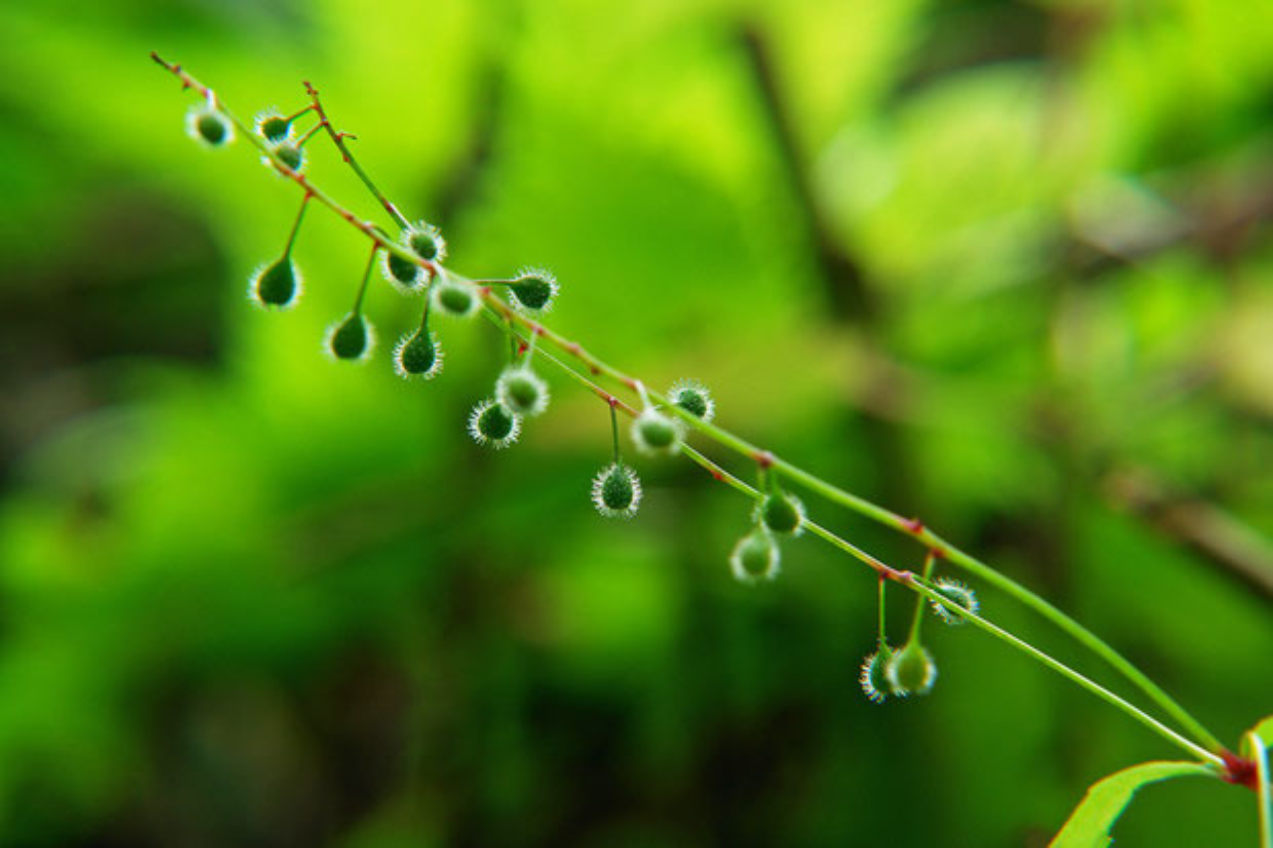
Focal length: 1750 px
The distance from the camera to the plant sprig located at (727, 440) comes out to 133 mm.
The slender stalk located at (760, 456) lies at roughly 134 mm from the camera.
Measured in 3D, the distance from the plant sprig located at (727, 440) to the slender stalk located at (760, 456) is 3 mm.
